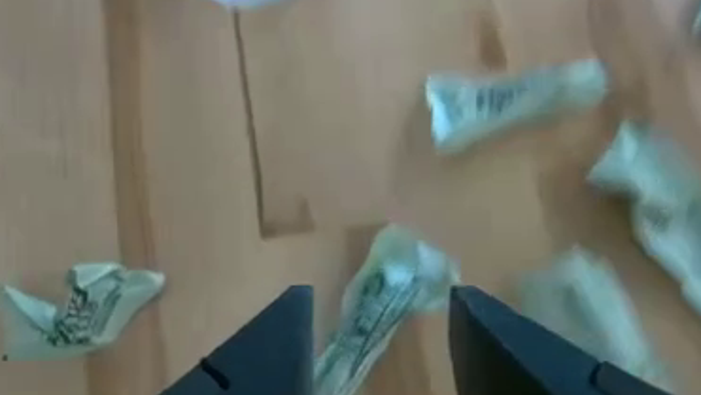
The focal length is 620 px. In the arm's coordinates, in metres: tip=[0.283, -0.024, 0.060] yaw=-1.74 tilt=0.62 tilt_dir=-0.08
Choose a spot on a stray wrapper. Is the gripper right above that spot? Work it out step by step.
Stray wrapper: at (51, 331)
Where the gripper would land: (388, 342)
Gap right in the image ≈ -0.099 m
Gap up in the image ≈ 0.003 m
Image right, in the arm's axes = (cos(yaw), sin(yaw)) = (cos(-1.74), sin(-1.74)) = (-0.168, -0.986)
Image up, in the arm's axes = (-sin(yaw), cos(yaw)) = (0.986, -0.168)
Move = gap right × image right + gap up × image up = -0.099 × (-0.168, -0.986) + 0.003 × (0.986, -0.168) = (0.020, 0.097) m
Target = tip + move = (0.283, -0.024) + (0.020, 0.097) = (0.303, 0.073) m
Distance to move = √(0.020² + 0.097²) = 0.099 m
Lined up (within 0.02 m)? 0.099 ≥ 0.02, so no
